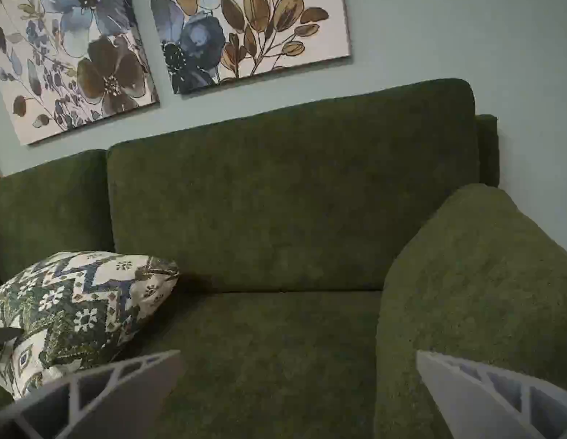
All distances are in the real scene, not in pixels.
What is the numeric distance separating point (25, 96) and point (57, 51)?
29.6 cm

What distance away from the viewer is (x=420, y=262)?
53.2 cm

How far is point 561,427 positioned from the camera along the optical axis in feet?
0.19

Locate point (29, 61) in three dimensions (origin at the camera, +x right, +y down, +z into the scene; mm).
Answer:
(-1044, -670, 1360)

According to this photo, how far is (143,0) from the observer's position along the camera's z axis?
1.16 meters

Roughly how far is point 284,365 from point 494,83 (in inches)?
38.68

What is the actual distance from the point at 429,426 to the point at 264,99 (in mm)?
1099

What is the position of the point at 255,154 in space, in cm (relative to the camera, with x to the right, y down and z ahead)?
(-6.9, -15.8, 86.6)

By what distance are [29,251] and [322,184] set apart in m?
1.03

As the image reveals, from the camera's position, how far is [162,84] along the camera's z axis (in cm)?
127.8

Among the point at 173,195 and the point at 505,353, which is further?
the point at 173,195

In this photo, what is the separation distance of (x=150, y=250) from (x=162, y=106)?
60.3 centimetres

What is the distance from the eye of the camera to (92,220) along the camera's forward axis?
3.487 feet

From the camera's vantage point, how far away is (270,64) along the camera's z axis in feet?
3.69

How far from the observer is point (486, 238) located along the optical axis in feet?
1.38

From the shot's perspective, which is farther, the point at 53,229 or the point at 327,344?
the point at 53,229

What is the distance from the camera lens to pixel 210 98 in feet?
4.10

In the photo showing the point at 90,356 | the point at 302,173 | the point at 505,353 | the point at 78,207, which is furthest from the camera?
the point at 78,207

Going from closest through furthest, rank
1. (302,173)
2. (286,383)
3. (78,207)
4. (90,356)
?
1. (286,383)
2. (90,356)
3. (302,173)
4. (78,207)

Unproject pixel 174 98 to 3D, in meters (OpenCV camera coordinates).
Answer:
(-0.390, -0.440, 1.288)

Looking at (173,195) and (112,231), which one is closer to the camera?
(173,195)

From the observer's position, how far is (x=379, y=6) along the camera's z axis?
1.00 metres

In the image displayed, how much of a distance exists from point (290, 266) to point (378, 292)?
21.4 cm
